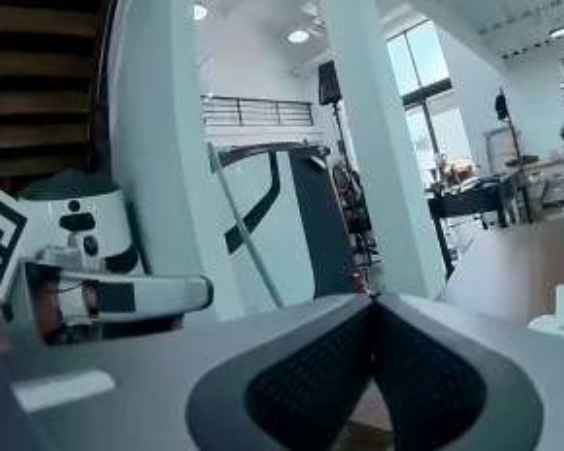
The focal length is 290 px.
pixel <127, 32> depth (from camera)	156.2 cm
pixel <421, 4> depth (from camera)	205.8 cm
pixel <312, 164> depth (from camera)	155.0 cm
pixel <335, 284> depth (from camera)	153.3 cm
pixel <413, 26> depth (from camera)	542.3 cm
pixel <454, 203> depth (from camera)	157.4 cm
